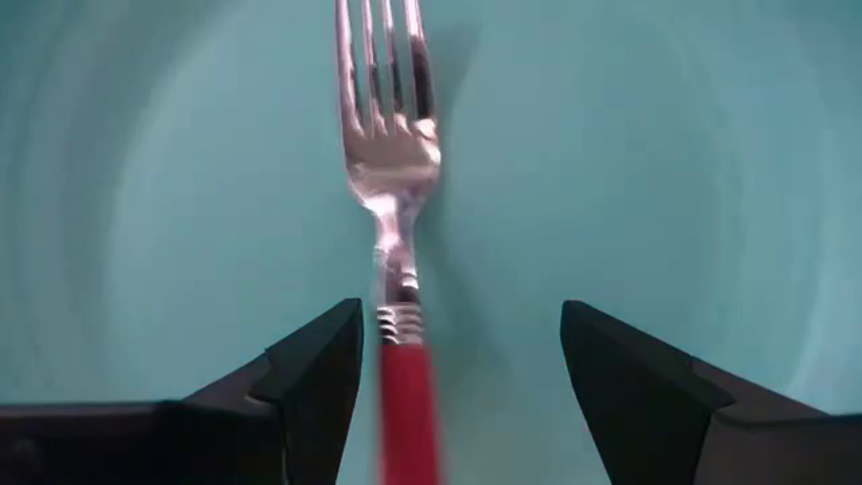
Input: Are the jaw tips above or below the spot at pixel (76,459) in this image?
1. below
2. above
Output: 2.
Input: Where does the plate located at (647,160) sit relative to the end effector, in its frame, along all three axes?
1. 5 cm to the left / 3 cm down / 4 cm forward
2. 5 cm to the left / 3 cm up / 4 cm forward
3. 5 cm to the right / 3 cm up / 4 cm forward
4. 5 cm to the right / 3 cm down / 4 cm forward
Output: 3.
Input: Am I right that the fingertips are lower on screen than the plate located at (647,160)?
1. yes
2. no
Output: 1.
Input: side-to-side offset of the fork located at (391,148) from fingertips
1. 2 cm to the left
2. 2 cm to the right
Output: 1.
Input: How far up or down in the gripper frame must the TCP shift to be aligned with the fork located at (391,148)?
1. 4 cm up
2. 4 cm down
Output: 1.
